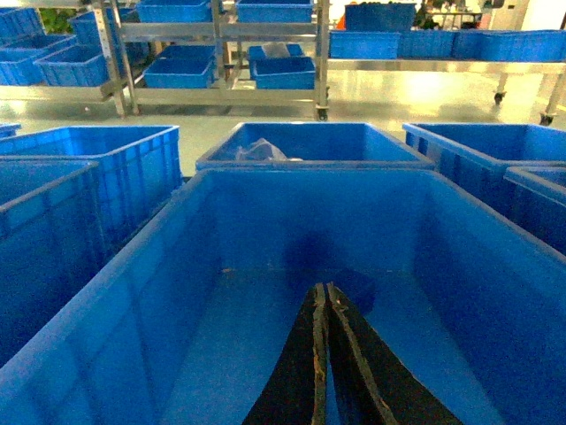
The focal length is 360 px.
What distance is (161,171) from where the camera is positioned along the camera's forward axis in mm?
820

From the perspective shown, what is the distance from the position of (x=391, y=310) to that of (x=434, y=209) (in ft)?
0.453

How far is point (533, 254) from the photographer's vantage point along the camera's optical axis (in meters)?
0.271

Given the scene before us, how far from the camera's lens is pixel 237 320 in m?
0.443

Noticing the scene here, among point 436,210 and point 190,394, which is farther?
point 436,210

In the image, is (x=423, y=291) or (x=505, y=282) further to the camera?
(x=423, y=291)

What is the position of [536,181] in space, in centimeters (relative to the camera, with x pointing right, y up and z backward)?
(29.8, 4.8, -43.1)

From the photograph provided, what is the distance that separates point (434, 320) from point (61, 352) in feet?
1.259

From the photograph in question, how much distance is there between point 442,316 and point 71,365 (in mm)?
380

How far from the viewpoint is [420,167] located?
1.609 ft

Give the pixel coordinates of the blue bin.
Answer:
[266, 213]

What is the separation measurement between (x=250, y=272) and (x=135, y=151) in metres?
0.354

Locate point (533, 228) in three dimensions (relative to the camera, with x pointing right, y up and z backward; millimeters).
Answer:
(298, -9, -435)

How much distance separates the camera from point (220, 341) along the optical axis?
40.8cm

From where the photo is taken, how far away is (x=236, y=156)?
71.9 cm

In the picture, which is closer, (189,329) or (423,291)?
(189,329)

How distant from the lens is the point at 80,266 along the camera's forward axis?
0.489 m

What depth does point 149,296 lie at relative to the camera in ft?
0.947
